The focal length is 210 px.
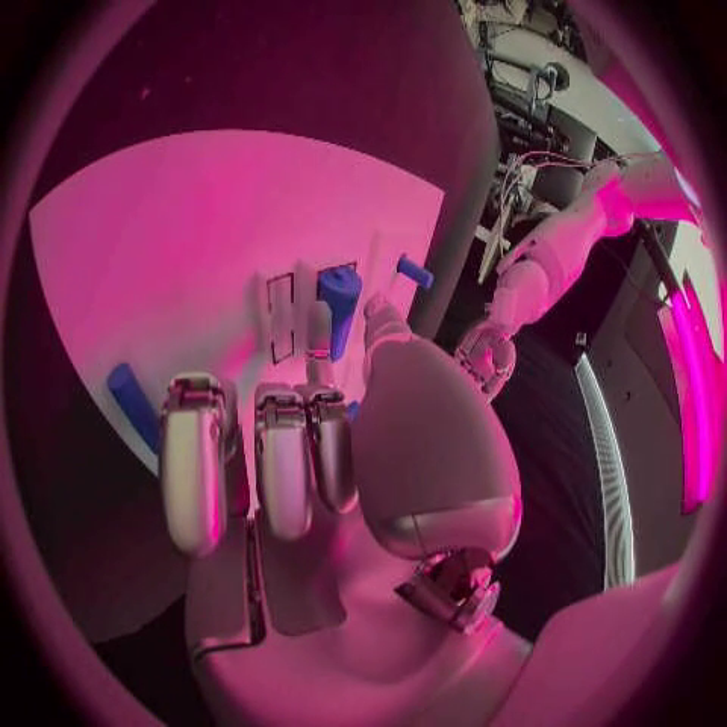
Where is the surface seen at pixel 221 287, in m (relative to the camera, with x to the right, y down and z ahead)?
(-0.078, -0.034, 0.097)

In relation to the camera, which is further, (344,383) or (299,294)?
(344,383)

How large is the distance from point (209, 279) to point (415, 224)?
0.24 metres

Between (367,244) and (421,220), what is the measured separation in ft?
0.38

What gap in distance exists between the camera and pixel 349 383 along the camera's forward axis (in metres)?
0.29

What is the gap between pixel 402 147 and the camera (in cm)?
15.1

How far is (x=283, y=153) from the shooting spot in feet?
0.29

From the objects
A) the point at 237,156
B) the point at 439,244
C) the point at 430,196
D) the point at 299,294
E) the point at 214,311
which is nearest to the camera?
the point at 237,156

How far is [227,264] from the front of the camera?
0.10 metres

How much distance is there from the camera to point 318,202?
12.2 cm

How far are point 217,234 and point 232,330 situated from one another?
5.0cm

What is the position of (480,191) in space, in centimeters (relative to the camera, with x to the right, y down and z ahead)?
(32.4, -36.4, 41.5)

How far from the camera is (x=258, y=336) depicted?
13.5 cm

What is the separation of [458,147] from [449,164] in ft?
0.12

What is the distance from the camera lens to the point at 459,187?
292 mm

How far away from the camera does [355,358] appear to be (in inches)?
10.67

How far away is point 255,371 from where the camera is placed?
0.479ft

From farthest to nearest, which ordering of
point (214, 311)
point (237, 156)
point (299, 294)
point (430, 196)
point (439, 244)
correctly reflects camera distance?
1. point (439, 244)
2. point (430, 196)
3. point (299, 294)
4. point (214, 311)
5. point (237, 156)

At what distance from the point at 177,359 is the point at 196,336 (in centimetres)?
1.6

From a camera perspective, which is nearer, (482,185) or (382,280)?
(382,280)

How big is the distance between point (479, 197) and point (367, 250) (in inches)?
18.52

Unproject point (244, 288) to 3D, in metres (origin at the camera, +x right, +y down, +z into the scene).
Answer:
(-0.070, -0.036, 0.110)

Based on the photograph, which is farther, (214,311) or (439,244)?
(439,244)
